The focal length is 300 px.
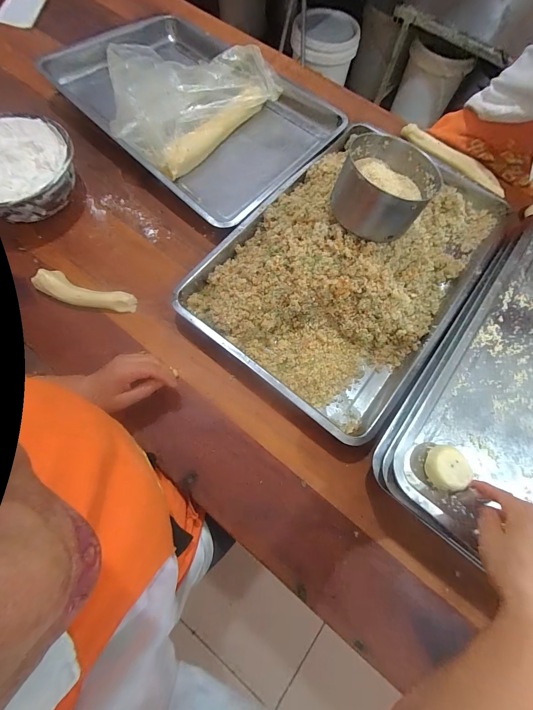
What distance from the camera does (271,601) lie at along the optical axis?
0.950 meters

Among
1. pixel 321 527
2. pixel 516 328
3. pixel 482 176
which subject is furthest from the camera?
pixel 482 176

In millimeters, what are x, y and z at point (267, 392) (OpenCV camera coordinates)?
(2, 62, 492)

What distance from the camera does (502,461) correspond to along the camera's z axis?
41.4 centimetres

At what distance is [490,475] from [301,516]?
264 millimetres

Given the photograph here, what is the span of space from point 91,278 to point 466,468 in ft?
2.145

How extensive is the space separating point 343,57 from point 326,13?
26.7cm

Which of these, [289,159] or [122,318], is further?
[289,159]

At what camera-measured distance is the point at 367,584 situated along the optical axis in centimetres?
41.2

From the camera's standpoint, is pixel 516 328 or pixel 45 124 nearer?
pixel 516 328

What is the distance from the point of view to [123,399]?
0.405 metres

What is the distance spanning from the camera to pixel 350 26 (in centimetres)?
137.4

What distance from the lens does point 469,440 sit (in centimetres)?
41.7

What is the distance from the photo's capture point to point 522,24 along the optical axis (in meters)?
1.146

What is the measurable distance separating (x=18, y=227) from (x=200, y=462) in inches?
22.06

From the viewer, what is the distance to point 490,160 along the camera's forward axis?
66.5 centimetres

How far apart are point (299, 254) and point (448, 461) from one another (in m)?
0.352

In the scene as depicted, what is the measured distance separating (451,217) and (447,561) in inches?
24.39

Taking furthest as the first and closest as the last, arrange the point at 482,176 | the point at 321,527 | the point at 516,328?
the point at 482,176 > the point at 516,328 > the point at 321,527

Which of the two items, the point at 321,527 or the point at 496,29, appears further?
the point at 496,29

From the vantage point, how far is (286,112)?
700 mm

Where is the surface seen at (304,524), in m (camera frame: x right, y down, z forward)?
(0.054, 0.242, 0.427)

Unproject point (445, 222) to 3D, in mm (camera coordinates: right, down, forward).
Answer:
(368, -271, 613)
